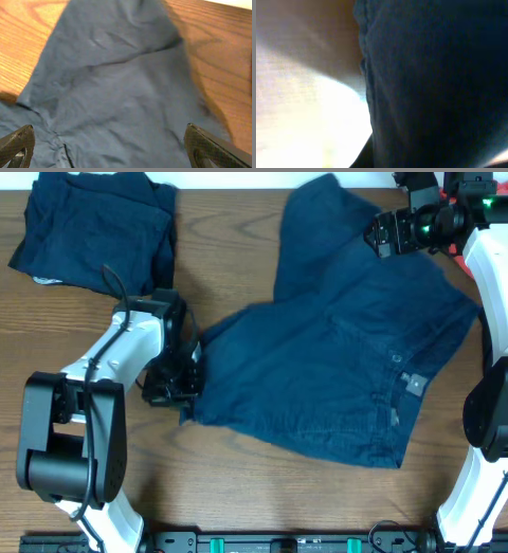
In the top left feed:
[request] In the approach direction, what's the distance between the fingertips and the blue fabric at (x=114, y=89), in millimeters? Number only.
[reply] 174
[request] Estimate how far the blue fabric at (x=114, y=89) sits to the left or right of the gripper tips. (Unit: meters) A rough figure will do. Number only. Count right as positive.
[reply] 0.01
